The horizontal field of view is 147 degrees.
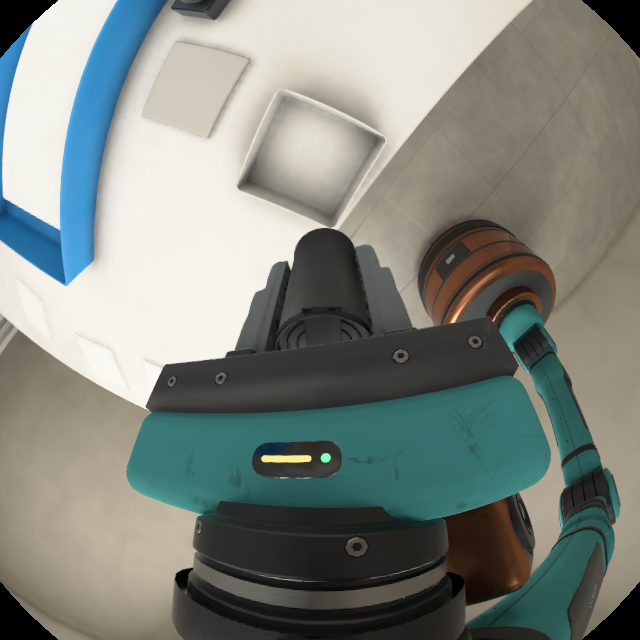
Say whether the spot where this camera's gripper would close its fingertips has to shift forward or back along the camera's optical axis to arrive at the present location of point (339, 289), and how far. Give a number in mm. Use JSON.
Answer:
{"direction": "back", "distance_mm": 48}

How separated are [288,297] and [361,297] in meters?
0.032

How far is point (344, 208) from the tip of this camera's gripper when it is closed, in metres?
0.153

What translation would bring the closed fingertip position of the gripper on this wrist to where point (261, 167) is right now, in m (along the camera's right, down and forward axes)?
(-0.077, -0.161, 0.121)

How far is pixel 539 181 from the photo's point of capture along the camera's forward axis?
76.7 centimetres

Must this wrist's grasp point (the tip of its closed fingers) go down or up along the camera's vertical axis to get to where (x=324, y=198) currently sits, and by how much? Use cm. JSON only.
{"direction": "up", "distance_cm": 12.7}

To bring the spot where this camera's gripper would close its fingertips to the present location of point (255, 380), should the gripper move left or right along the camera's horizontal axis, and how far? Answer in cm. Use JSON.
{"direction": "left", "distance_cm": 2.0}

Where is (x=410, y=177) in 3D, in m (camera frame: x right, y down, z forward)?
(0.377, -0.594, 0.874)

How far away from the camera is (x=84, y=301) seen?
415 millimetres

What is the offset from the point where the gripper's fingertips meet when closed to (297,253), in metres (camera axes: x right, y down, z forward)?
(-0.016, -0.007, -0.007)

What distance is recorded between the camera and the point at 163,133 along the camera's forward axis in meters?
0.223

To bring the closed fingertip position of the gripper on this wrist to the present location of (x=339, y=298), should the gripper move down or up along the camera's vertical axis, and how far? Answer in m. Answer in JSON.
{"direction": "down", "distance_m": 0.024}

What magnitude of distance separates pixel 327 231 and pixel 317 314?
80mm

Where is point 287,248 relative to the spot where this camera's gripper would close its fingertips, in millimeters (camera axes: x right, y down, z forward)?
(-50, -72, 203)

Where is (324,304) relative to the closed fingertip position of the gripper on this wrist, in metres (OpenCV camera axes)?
(-0.001, 0.027, -0.057)

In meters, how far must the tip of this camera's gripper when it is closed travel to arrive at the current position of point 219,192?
0.246

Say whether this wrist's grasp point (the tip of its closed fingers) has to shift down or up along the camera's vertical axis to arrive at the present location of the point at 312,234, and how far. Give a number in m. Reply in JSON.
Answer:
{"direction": "up", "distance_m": 0.020}

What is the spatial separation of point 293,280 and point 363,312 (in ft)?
0.125

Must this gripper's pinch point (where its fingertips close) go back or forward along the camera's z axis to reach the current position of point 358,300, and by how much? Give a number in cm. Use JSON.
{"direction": "back", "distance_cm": 4.6}

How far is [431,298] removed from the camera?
0.982 m
